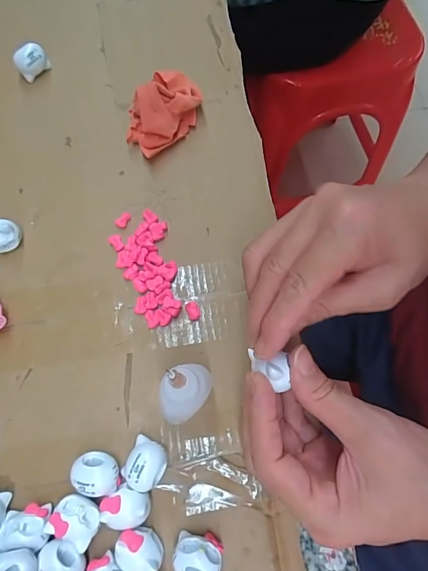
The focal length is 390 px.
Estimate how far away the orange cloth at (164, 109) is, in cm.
29.6
